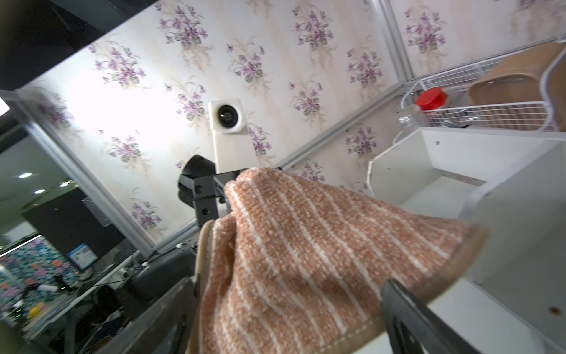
the tan striped cloth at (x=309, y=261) depth ... 10 centimeters
left or right from the gripper to the tan striped cloth ... right
